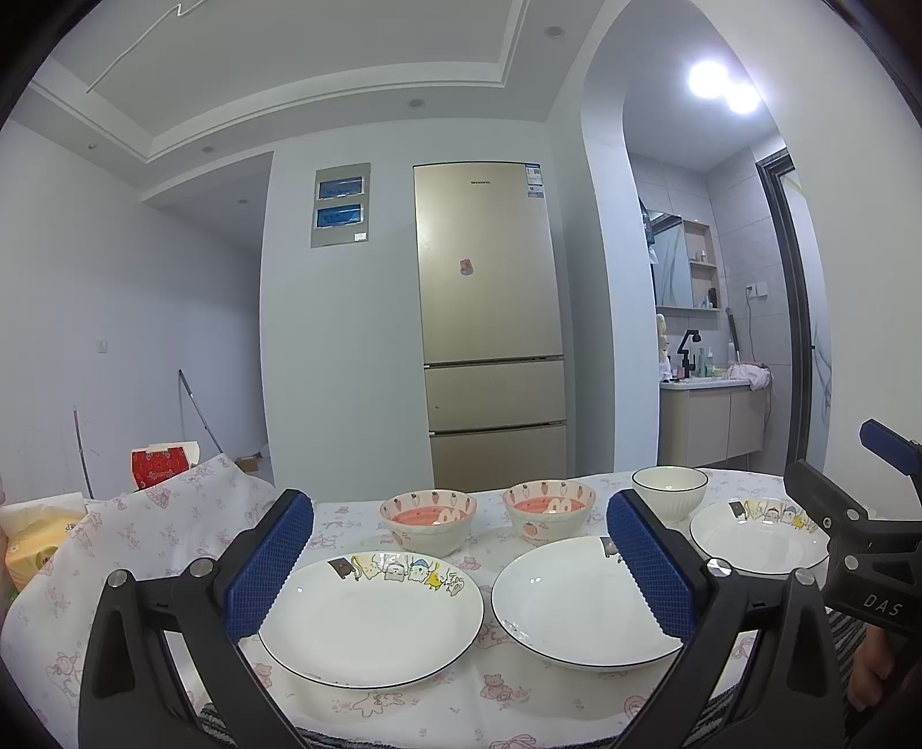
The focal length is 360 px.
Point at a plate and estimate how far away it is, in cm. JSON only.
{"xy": [363, 620], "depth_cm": 28.5}
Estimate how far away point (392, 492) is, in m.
1.821
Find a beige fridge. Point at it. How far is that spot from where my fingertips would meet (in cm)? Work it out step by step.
Where the fingertips would meet: at (459, 481), depth: about 13.1 cm
Beige fridge: at (488, 279), depth: about 125.3 cm
Ahead = object depth - fingertip depth = 125.3 - 13.1 = 112.2 cm
Right of the fingertips: about 10.2 cm
Down from the fingertips: about -43.5 cm
Distance = sqrt(ahead^2 + right^2 + down^2) = sqrt(112.2^2 + 10.2^2 + (-43.5)^2) = 120.8 cm
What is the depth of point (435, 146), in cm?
168.2
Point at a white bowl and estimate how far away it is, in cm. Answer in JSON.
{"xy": [683, 495], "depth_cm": 37.3}
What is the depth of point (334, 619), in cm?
28.3
